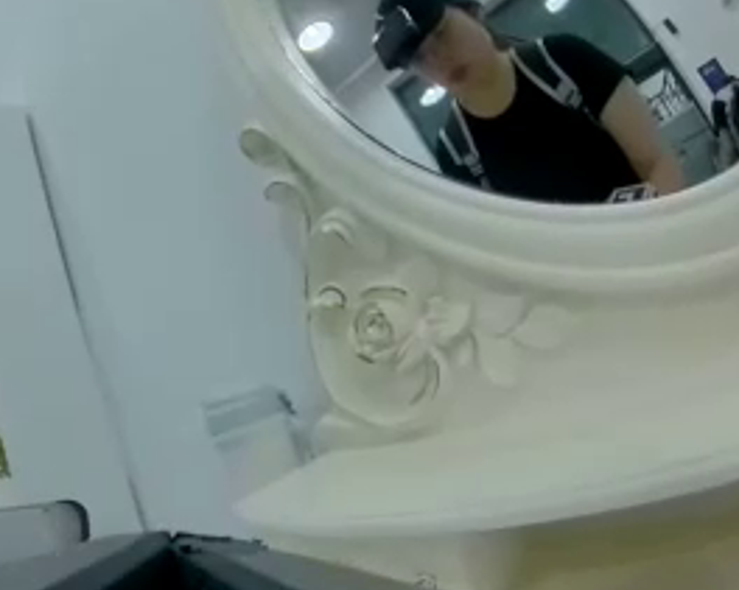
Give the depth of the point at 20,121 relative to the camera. 84.9cm.
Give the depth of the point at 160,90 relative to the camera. 56.0cm.
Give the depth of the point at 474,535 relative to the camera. 23.4cm.
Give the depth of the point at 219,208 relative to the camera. 52.7cm.
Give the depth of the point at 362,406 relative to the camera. 38.6cm.
